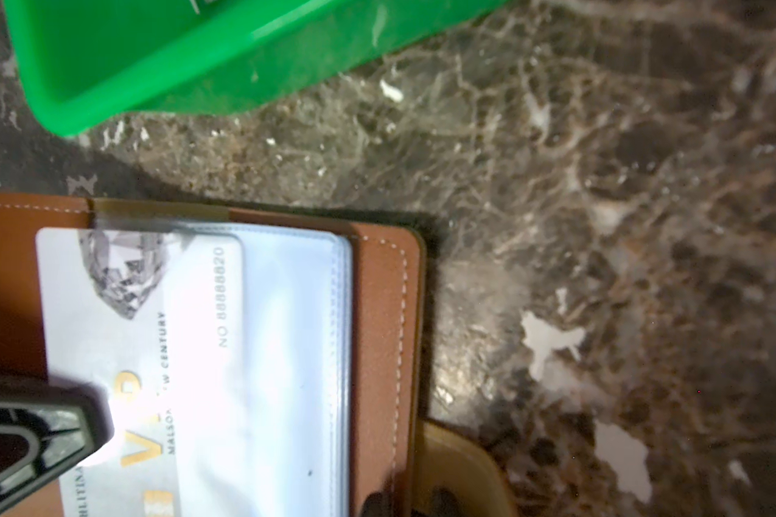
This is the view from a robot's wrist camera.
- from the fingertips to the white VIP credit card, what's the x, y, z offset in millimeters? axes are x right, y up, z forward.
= (-68, 47, 13)
